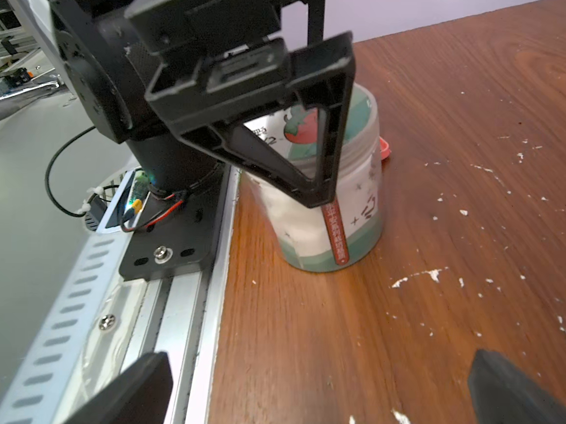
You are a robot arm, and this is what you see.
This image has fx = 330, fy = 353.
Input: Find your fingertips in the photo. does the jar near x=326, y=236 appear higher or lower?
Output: Higher.
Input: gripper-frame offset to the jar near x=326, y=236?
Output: Right 0.5 cm; down 3.0 cm; forward 11.0 cm.
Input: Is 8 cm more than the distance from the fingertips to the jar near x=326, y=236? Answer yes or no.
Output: No.
